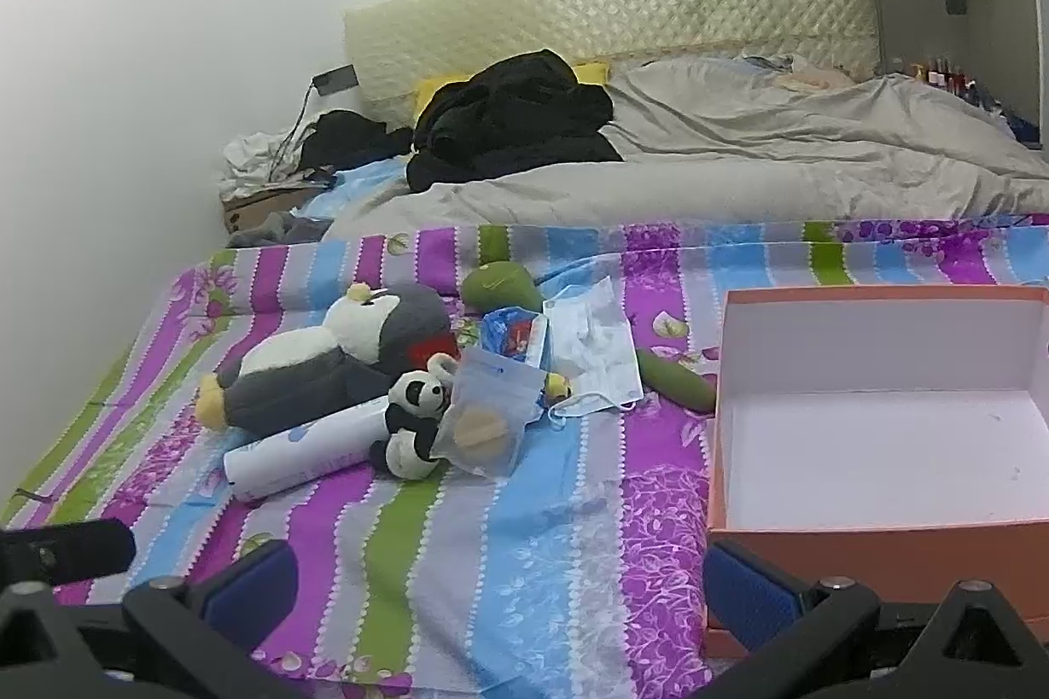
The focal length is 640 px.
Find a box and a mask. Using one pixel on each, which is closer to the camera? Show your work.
Box: at (910, 442), depth ~ 48.7 cm
Mask: at (587, 327), depth ~ 70.8 cm
Compare the depths: 48.7 < 70.8
Closer: box
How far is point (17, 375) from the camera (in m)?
1.162
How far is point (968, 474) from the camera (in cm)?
43.3
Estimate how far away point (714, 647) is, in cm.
36.7
